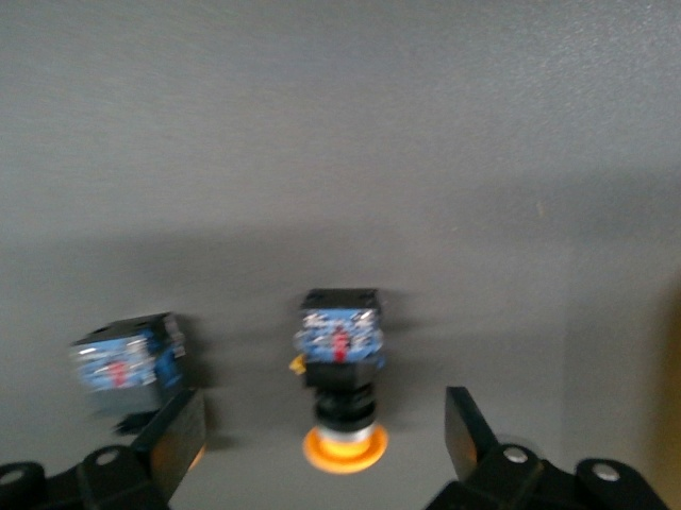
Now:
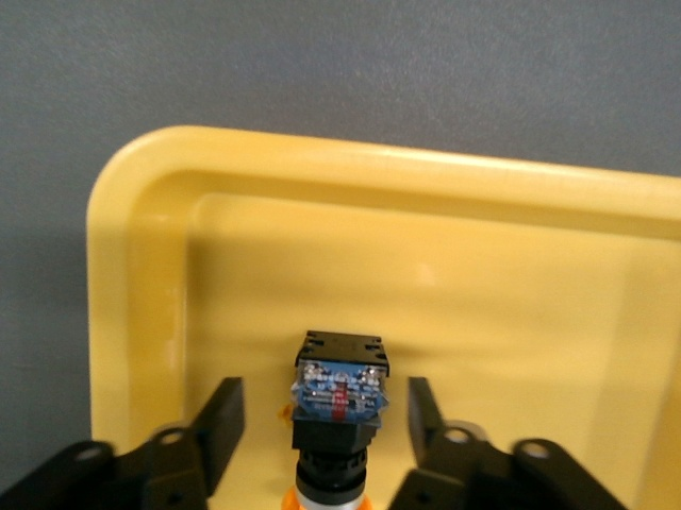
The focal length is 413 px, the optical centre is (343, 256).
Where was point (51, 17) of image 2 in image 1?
[617, 148]
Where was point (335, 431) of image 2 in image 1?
moved
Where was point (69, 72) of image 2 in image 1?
[628, 191]
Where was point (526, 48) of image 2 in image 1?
out of view
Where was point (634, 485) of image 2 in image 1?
out of view
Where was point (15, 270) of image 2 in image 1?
[560, 364]
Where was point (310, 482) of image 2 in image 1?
moved
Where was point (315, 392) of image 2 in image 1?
moved
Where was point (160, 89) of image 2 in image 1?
out of view
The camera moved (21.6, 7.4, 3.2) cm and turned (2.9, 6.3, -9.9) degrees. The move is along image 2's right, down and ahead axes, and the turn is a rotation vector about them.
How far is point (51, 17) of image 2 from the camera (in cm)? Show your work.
Match in image 1: (617, 148)
Lens distortion: small
Corrected for the turn = (617, 148) rotated by (-2.9, -6.3, 9.9) degrees = (565, 217)
Shift in x = 565 − 51 = 514 px
Pixels from centre = 565 − 343 = 222 px
Depth = (focal length × move right − pixels from centre × move ahead) ÷ shift = (413 × 21.6 − 222 × 3.2) ÷ 514 = (8920.8 − 710.4) ÷ 514 = 8210.4 ÷ 514 = 16.0 cm
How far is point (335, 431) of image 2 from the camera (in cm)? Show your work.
Match in image 1: it moved, so can't triangulate
Depth ≈ 15.3 cm
